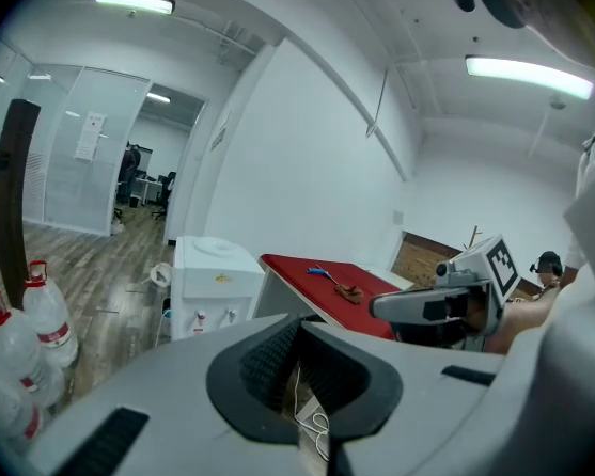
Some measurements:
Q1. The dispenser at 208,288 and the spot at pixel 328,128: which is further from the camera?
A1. the spot at pixel 328,128

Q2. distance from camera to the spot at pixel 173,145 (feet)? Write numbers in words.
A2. eleven feet

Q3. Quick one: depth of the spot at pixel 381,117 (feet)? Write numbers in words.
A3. four feet

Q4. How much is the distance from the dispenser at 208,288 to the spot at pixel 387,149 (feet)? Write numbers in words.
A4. seven feet

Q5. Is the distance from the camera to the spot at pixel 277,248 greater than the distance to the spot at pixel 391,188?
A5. no

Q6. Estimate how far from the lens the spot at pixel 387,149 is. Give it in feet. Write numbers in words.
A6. five feet

